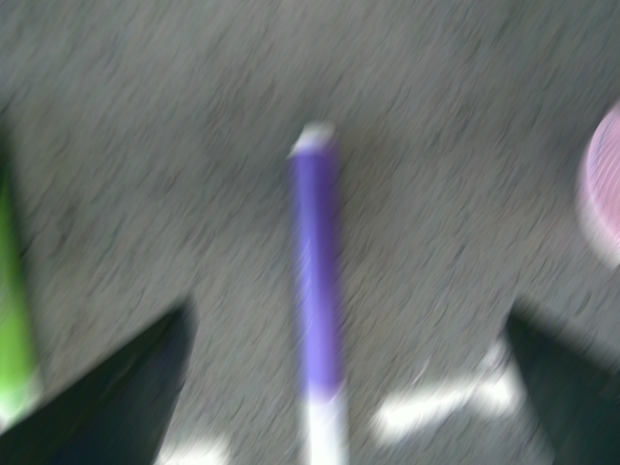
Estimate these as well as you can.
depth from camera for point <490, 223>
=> 16.4 cm
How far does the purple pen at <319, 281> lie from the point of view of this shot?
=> 14.8 cm
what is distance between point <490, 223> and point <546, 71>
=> 6.8 cm
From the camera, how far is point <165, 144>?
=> 15.0 cm
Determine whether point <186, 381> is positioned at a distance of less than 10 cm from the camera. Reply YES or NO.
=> NO
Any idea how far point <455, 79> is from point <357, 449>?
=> 16.1 cm
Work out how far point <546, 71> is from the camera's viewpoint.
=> 16.1 cm
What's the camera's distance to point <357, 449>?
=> 16.5 cm
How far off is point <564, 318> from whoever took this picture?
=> 16.9 cm
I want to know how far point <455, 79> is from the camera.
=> 15.8 cm
